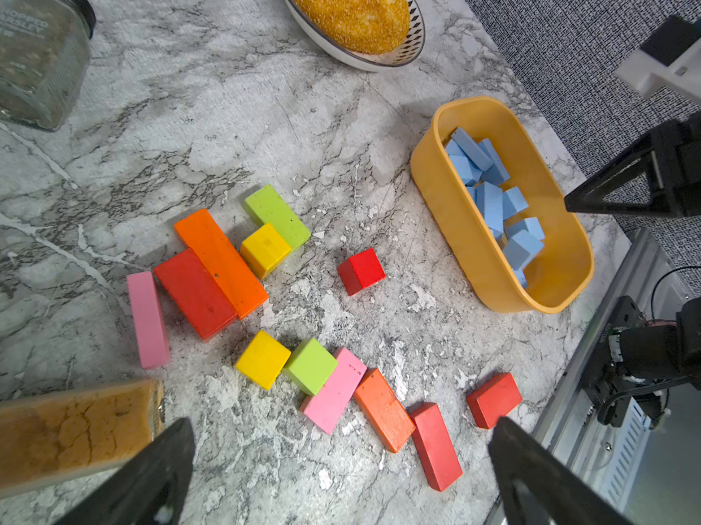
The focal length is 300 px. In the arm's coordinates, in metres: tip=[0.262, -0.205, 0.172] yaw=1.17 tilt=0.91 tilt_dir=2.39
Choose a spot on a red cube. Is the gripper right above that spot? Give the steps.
Red cube: at (359, 272)
Where the gripper would land: (255, 403)
Gap right in the picture ≈ 0.077 m
Gap up in the picture ≈ 0.099 m
Picture right, in the arm's axes = (cos(yaw), sin(yaw)) = (cos(1.17), sin(1.17)) = (0.390, 0.921)
Picture up, in the arm's axes = (-sin(yaw), cos(yaw)) = (-0.921, 0.390)
Move = gap right × picture right + gap up × picture up = 0.077 × (0.390, 0.921) + 0.099 × (-0.921, 0.390) = (-0.061, 0.110) m
New position = tip + move = (0.262, -0.205) + (-0.061, 0.110) = (0.201, -0.095) m
Length of the move = √((-0.061)² + 0.110²) = 0.126 m
Lined up (within 0.02 m)? 0.126 ≥ 0.02, so no
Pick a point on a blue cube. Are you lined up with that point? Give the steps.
Blue cube: at (524, 247)
Where the gripper would land: (255, 403)
Gap right in the picture ≈ 0.292 m
Gap up in the picture ≈ 0.153 m
Picture right, in the arm's axes = (cos(yaw), sin(yaw)) = (cos(1.17), sin(1.17)) = (0.390, 0.921)
Picture up, in the arm's axes = (-sin(yaw), cos(yaw)) = (-0.921, 0.390)
Move = gap right × picture right + gap up × picture up = 0.292 × (0.390, 0.921) + 0.153 × (-0.921, 0.390) = (-0.027, 0.329) m
New position = tip + move = (0.262, -0.205) + (-0.027, 0.329) = (0.235, 0.124) m
Length of the move = √((-0.027)² + 0.329²) = 0.330 m
Lined up (within 0.02 m)? 0.330 ≥ 0.02, so no
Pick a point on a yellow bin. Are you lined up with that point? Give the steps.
Yellow bin: at (559, 272)
Where the gripper would land: (255, 403)
Gap right in the picture ≈ 0.347 m
Gap up in the picture ≈ 0.132 m
Picture right, in the arm's axes = (cos(yaw), sin(yaw)) = (cos(1.17), sin(1.17)) = (0.390, 0.921)
Picture up, in the arm's axes = (-sin(yaw), cos(yaw)) = (-0.921, 0.390)
Move = gap right × picture right + gap up × picture up = 0.347 × (0.390, 0.921) + 0.132 × (-0.921, 0.390) = (0.014, 0.371) m
New position = tip + move = (0.262, -0.205) + (0.014, 0.371) = (0.276, 0.166) m
Length of the move = √(0.014² + 0.371²) = 0.371 m
Lined up (within 0.02 m)? 0.371 ≥ 0.02, so no
